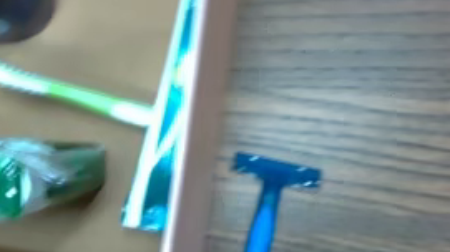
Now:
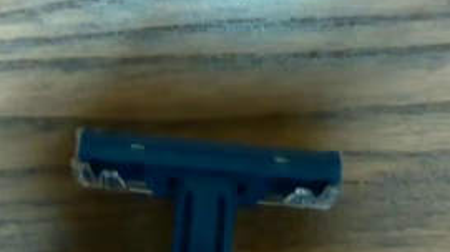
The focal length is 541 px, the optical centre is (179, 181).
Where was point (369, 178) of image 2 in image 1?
[403, 217]
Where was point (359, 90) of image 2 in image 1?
[404, 184]
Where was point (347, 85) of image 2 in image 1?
[400, 181]
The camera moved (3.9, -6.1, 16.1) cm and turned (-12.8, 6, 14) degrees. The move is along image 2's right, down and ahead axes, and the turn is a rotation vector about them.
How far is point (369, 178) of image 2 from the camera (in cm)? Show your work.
Same point in image 1: (403, 217)
Lens distortion: small
Corrected for the turn = (403, 217) rotated by (12.8, -6, -14) degrees = (331, 49)
Parallax in y = 49 - 178 = -129 px
Pixels from centre = 49 - 181 = -132 px
Depth = (focal length × move down - pixels from centre × move ahead) / parallax = (541 × (-6.1) - (-132) × 16.1) / (-129) = (-3300.1 - (-2125.2)) / (-129) = -1174.9 / (-129) = 9.1 cm
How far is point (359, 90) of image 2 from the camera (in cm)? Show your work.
Same point in image 1: (404, 184)
Lens distortion: small
Corrected for the turn = (404, 184) rotated by (12.8, -6, -14) degrees = (326, 16)
Parallax in y = 16 - 90 = -74 px
Pixels from centre = 16 - 181 = -165 px
Depth = (focal length × move down - pixels from centre × move ahead) / parallax = (541 × (-6.1) - (-165) × 16.1) / (-74) = (-3300.1 - (-2656.5)) / (-74) = -643.6 / (-74) = 8.7 cm
